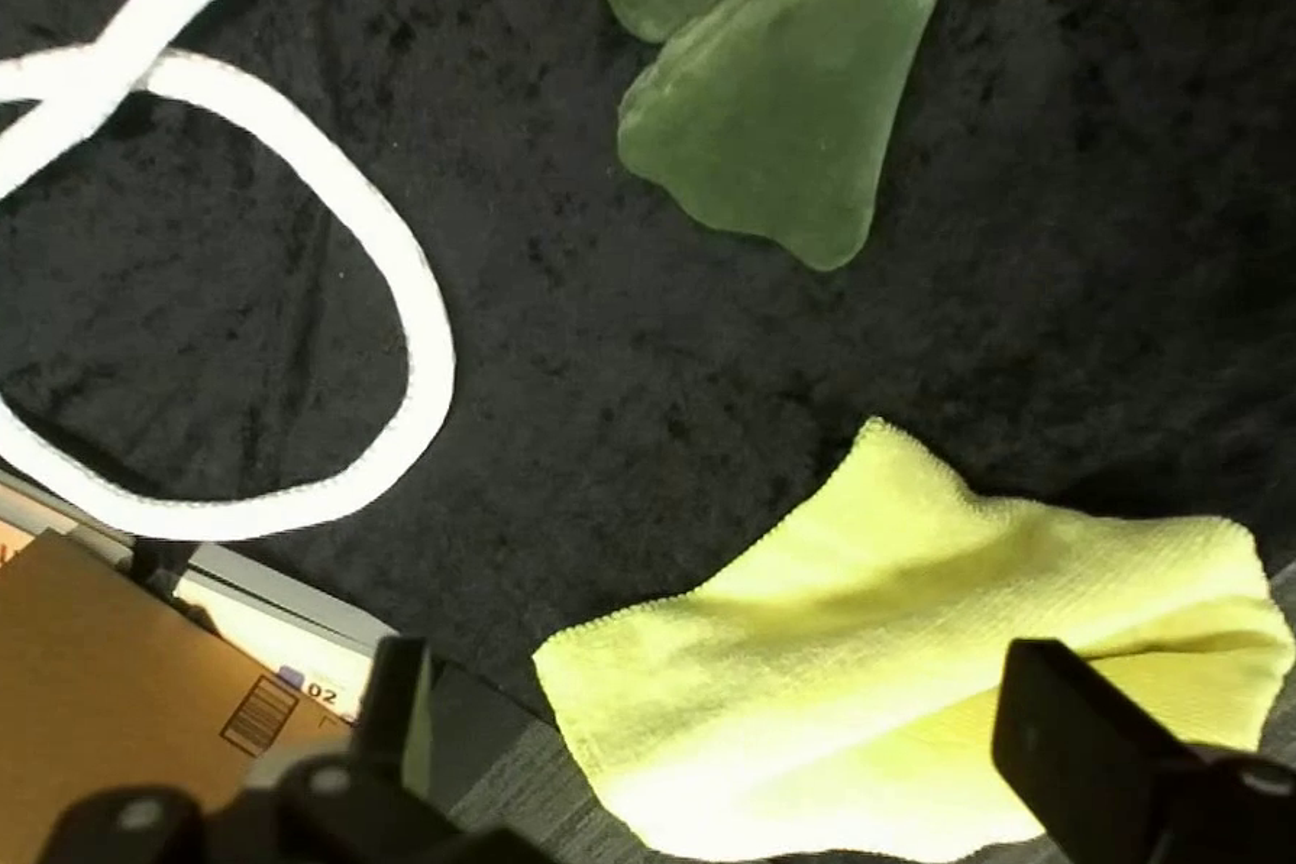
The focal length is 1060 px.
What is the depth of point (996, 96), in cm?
26.1
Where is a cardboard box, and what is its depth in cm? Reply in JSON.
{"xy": [65, 680], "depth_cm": 77.2}
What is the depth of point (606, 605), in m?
0.362
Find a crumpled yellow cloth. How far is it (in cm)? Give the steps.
Pixel: (818, 650)
Edge pixels: (585, 776), (1227, 518)
Size in pixels = √((1227 − 585)² + (776 − 518)²) = 692 px
Real size ≈ 17.4 cm
Depth = focal length × real size / size in pixels = 1060 × 17.4 / 692 = 26.7 cm
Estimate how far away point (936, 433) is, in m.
0.304
